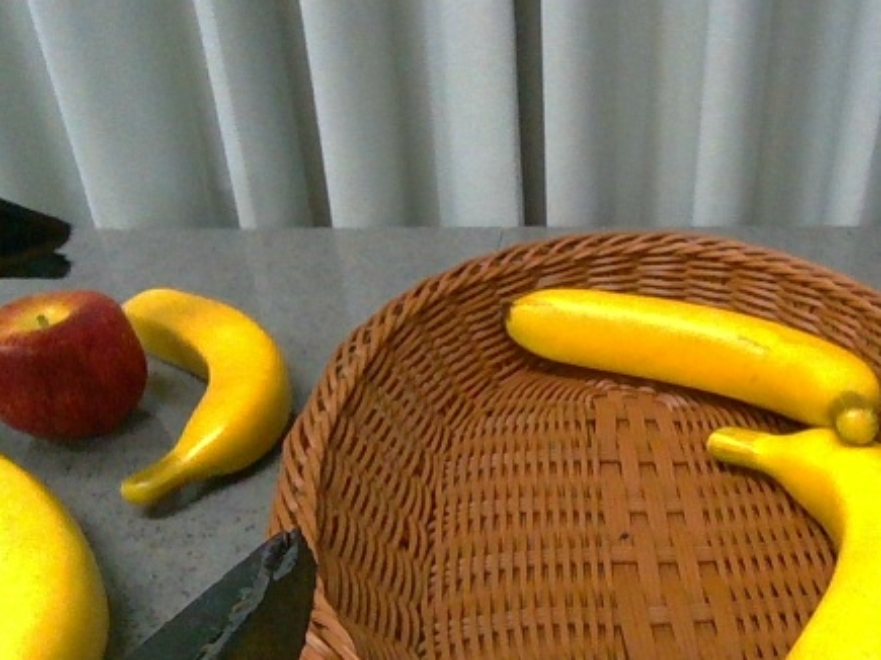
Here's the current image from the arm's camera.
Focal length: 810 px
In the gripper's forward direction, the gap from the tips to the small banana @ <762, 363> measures 23.1 centimeters.
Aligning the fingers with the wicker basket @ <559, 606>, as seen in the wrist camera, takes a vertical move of 14.6 centimeters down.
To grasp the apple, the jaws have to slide left.
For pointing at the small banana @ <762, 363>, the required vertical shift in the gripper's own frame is down.
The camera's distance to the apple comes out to 35.9 centimeters.
